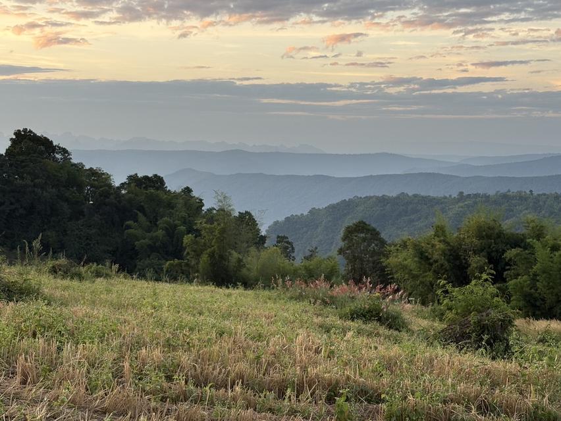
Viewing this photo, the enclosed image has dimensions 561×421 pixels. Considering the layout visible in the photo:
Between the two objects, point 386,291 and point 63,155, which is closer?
point 386,291

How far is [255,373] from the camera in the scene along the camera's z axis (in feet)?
14.3

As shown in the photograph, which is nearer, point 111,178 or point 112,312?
point 112,312

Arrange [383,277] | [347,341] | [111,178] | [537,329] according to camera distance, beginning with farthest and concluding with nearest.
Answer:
1. [111,178]
2. [383,277]
3. [537,329]
4. [347,341]

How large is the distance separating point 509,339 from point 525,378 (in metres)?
3.09

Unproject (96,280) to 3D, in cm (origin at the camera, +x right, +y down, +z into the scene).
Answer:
(-517, 197, 1429)

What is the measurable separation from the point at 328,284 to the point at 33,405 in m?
12.3

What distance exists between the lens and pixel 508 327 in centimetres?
780

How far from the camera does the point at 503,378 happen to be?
4879mm

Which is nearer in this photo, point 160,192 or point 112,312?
point 112,312

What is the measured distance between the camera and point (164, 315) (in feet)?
23.0

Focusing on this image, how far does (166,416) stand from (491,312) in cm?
584

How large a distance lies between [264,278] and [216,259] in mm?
2525

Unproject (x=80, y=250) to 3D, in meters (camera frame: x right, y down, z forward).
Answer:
(-15.98, 3.24, 40.69)

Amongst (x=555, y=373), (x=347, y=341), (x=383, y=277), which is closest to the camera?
(x=555, y=373)

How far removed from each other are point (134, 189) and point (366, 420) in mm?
47029

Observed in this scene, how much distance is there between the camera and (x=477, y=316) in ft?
25.3

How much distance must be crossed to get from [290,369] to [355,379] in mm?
574

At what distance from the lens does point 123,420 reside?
323 centimetres

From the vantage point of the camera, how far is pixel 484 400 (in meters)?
4.14

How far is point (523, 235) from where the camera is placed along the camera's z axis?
24125mm

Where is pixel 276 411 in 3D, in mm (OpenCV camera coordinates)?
(-26, 1465, 3707)

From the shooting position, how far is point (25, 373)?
3.91m
